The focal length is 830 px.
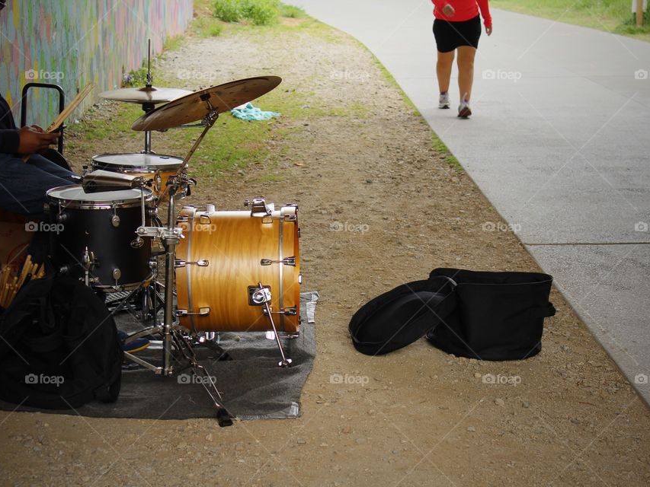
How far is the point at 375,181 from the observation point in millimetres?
7491

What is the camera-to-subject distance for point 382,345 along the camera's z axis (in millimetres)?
4208

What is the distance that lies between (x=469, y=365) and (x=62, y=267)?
2017 mm

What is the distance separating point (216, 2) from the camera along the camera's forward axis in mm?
19405

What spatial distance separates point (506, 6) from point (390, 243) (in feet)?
67.3

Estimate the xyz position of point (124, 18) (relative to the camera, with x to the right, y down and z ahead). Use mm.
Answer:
(-2796, -3142, 11642)

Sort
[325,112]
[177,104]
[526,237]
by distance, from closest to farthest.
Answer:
1. [177,104]
2. [526,237]
3. [325,112]

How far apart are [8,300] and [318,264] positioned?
6.86 feet

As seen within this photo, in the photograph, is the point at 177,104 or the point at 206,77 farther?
the point at 206,77

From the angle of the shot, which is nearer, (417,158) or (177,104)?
(177,104)

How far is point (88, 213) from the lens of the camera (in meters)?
3.77

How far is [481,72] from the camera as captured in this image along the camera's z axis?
13.0 metres

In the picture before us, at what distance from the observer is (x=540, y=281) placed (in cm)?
419

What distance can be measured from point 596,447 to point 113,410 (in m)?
2.06

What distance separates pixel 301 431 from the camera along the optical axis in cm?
353

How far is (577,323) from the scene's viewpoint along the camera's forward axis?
15.2 ft

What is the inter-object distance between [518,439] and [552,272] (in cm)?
209

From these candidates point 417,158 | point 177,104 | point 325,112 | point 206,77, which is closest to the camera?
point 177,104

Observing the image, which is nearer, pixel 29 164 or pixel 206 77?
pixel 29 164

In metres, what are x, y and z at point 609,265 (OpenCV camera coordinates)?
(1.87, 0.14, 5.43)

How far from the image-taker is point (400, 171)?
309 inches

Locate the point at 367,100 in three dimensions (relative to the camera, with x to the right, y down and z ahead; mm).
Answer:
(571, -1910, 11119)

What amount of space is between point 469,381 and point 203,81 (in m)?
8.90
